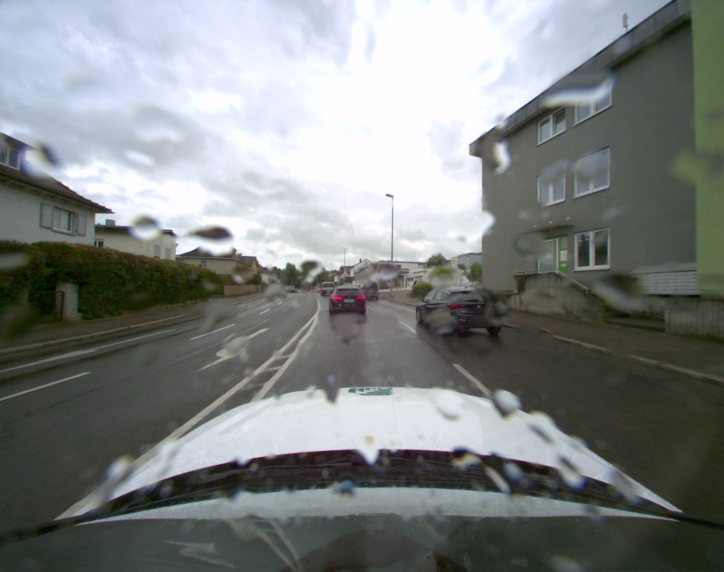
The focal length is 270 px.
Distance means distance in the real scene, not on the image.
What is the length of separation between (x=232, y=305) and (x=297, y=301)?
204 inches

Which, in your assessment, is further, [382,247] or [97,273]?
[382,247]

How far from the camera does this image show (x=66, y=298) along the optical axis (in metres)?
10.1

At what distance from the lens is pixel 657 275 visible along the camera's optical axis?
29.3ft

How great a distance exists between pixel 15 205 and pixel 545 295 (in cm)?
2562

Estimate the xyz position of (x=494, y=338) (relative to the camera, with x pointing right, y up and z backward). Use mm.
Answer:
(3415, -1418, -7257)

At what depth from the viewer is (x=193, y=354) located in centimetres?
594

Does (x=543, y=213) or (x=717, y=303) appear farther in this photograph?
(x=543, y=213)

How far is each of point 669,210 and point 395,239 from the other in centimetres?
1927

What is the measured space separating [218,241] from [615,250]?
2219 inches

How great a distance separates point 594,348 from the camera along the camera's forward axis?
19.6 ft

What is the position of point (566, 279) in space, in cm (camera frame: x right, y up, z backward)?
(923, 22, -1254)

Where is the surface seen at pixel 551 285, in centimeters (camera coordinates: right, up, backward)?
(773, -6, -1134)

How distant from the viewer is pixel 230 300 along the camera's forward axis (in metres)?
22.4

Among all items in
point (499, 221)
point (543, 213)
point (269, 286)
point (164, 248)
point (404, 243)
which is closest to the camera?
point (543, 213)

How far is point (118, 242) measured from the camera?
29.2 m

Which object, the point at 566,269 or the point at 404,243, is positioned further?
the point at 404,243

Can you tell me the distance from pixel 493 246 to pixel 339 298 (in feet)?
32.7

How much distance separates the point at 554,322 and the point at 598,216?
5.25 m

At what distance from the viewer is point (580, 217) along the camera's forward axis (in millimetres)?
11829

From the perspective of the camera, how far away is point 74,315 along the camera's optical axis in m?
10.3

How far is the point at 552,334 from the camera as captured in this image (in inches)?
286

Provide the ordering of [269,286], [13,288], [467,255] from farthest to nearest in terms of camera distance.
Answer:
[467,255]
[269,286]
[13,288]
